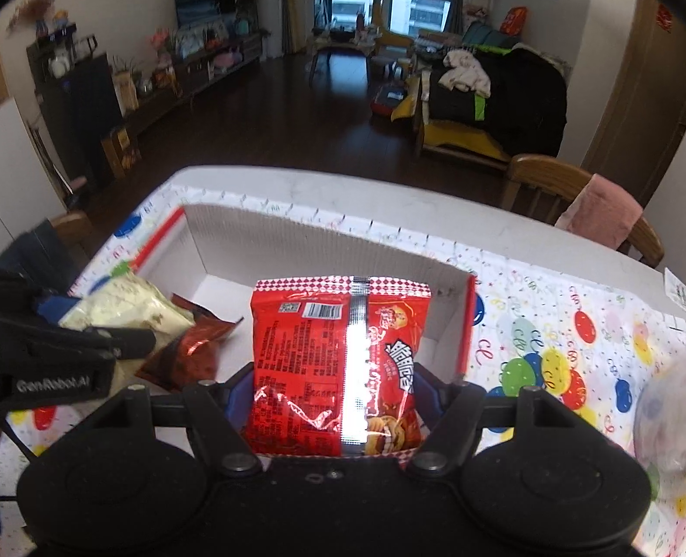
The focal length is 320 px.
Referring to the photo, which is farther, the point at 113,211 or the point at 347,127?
the point at 347,127

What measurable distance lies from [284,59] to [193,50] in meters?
1.45

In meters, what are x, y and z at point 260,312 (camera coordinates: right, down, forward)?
(-0.040, 0.016, 0.152)

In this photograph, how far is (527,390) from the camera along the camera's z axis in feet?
0.27

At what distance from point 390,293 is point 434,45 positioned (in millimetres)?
3825

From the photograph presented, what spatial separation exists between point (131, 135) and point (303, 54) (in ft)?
9.58

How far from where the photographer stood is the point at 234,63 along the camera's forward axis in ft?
9.59

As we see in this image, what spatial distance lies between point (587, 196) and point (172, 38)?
3414mm

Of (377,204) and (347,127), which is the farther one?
(347,127)

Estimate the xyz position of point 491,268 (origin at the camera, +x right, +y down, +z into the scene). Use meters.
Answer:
(0.192, -0.014, 0.389)

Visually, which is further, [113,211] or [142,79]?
[142,79]

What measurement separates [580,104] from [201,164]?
238.1 centimetres

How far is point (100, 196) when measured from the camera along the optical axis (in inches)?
65.62

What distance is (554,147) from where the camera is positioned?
1526mm

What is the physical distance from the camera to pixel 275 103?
2469mm

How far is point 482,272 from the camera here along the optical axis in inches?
15.14

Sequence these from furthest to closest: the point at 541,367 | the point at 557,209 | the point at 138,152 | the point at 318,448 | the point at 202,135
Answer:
the point at 202,135, the point at 138,152, the point at 557,209, the point at 541,367, the point at 318,448

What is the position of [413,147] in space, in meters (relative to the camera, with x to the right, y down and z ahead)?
(0.469, -0.875, 1.995)

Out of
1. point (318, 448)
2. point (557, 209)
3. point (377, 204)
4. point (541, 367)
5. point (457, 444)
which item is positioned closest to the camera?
point (457, 444)

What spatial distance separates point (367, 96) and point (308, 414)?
303.1cm

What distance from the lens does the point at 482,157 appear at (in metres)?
1.74

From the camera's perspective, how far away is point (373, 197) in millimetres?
466

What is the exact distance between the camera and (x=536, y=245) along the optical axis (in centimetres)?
42.1
